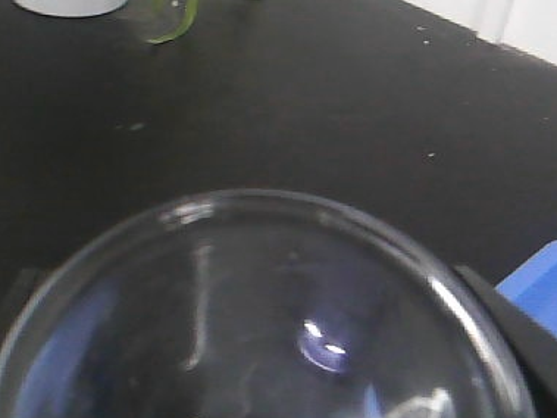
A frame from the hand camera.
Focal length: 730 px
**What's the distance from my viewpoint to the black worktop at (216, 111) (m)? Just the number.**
0.730

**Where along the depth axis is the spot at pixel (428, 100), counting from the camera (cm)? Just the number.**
81.0

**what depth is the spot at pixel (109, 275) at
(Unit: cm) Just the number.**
11.0

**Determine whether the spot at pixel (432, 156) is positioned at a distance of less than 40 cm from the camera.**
no

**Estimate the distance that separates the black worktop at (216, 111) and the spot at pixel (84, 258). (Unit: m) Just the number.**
0.631

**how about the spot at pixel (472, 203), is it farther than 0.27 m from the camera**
yes

